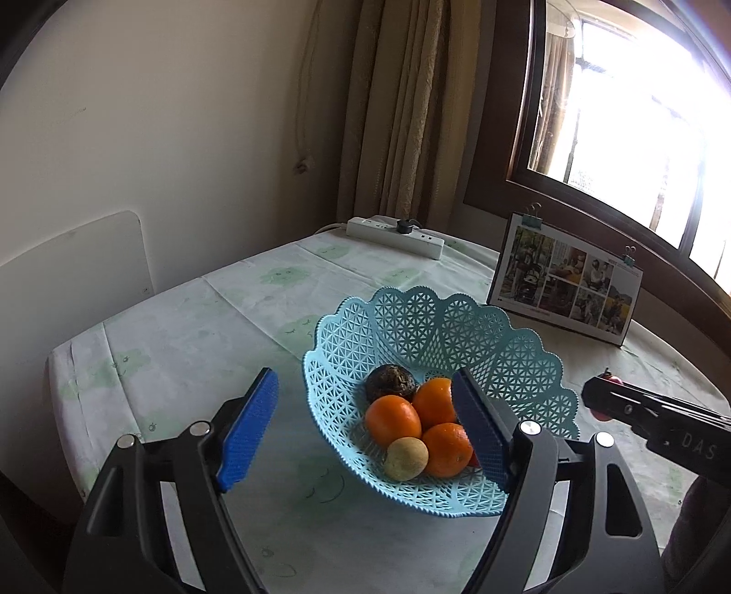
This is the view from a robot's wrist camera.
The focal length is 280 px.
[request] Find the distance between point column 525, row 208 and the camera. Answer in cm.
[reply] 70.7 cm.
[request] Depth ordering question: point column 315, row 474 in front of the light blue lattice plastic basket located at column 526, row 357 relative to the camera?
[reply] Yes.
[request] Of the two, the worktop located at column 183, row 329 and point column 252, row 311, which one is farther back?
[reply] Point column 252, row 311.
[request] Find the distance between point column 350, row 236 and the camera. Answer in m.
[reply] 0.523 m.
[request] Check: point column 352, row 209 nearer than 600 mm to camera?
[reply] No.
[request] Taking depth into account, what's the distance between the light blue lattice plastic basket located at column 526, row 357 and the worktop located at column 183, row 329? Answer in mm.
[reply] 343 mm.
